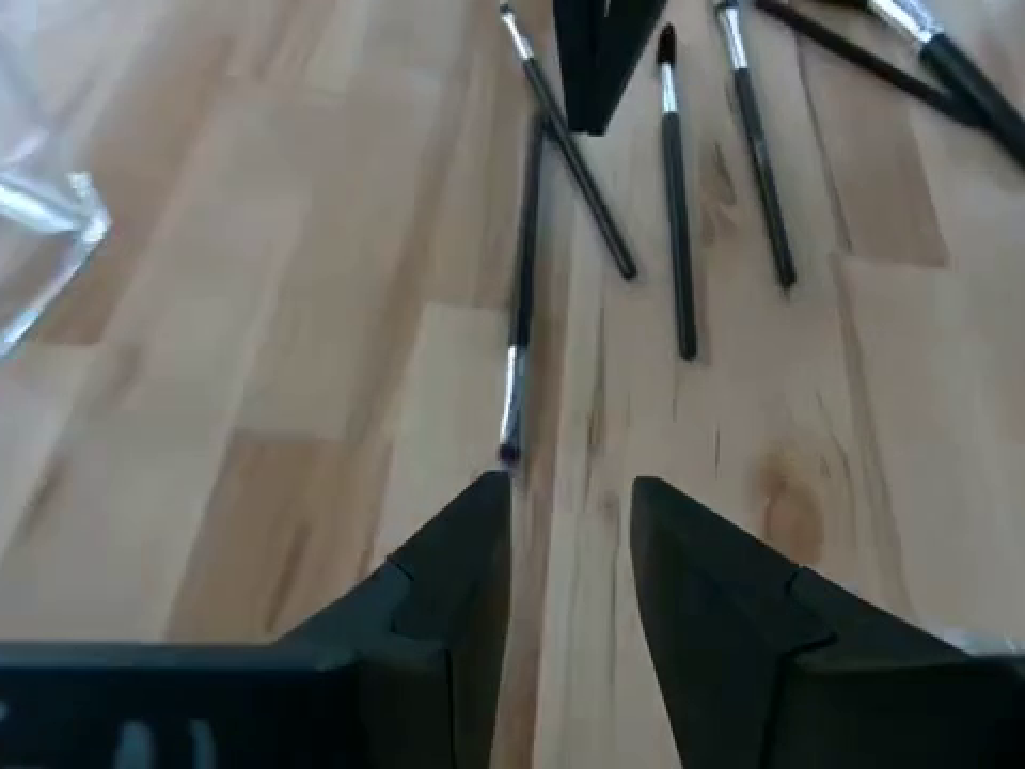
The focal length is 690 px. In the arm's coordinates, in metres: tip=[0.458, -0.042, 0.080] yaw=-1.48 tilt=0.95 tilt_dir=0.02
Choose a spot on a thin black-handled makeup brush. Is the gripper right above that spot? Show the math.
Thin black-handled makeup brush: at (675, 182)
Spot straight below the gripper: (537, 633)
Error right in the picture ≈ 0.049 m
Error up in the picture ≈ 0.150 m
Picture right, in the arm's axes = (cos(yaw), sin(yaw)) = (cos(-1.48), sin(-1.48)) = (0.091, -0.996)
Picture up, in the arm's axes = (-sin(yaw), cos(yaw)) = (0.996, 0.091)
Move = error right × picture right + error up × picture up = 0.049 × (0.091, -0.996) + 0.150 × (0.996, 0.091) = (0.154, -0.035) m
Target = tip + move = (0.458, -0.042) + (0.154, -0.035) = (0.612, -0.077) m
Length of the move = √(0.154² + (-0.035)²) = 0.158 m
Lined up (within 0.02 m)? 0.158 ≥ 0.02, so no
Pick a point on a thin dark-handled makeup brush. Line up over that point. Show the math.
Thin dark-handled makeup brush: at (752, 129)
Spot straight below the gripper: (537, 633)
Error right in the picture ≈ 0.081 m
Error up in the picture ≈ 0.181 m
Picture right, in the arm's axes = (cos(yaw), sin(yaw)) = (cos(-1.48), sin(-1.48)) = (0.091, -0.996)
Picture up, in the arm's axes = (-sin(yaw), cos(yaw)) = (0.996, 0.091)
Move = error right × picture right + error up × picture up = 0.081 × (0.091, -0.996) + 0.181 × (0.996, 0.091) = (0.188, -0.064) m
Target = tip + move = (0.458, -0.042) + (0.188, -0.064) = (0.646, -0.106) m
Length of the move = √(0.188² + (-0.064)²) = 0.199 m
Lined up to begin with (within 0.02 m)? 0.199 ≥ 0.02, so no
